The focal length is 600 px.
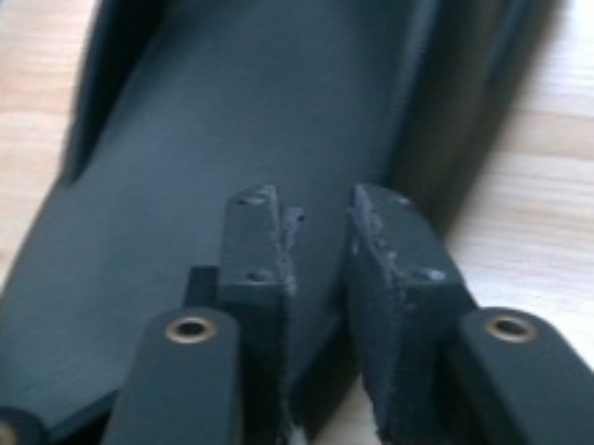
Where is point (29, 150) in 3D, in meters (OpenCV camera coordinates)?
(-0.089, -0.024, 0.194)

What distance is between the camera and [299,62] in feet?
0.514

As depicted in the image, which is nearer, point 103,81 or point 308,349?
point 308,349

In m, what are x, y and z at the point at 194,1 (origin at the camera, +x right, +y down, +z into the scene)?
(-0.031, -0.066, 0.177)

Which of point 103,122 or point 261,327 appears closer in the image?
point 261,327

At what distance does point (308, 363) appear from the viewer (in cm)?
10.6

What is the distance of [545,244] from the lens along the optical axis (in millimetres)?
148

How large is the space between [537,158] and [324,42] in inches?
2.47

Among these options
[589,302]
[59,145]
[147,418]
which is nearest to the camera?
[147,418]

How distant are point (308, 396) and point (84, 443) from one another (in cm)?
5.2

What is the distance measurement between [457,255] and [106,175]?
0.313ft

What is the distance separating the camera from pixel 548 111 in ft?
0.534

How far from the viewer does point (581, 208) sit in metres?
0.150

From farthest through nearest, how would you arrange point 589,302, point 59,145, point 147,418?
1. point 59,145
2. point 589,302
3. point 147,418

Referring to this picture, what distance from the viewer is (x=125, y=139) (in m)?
0.166

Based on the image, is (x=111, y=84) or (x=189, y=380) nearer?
(x=189, y=380)

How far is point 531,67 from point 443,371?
121mm

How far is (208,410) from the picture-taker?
0.058 meters

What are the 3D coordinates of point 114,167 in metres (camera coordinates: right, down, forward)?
(-0.051, -0.015, 0.164)

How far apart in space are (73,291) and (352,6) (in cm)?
10.2

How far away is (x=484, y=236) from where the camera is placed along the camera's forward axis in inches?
5.98

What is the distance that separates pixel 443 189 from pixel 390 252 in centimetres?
7.2

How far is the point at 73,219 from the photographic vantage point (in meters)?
0.161
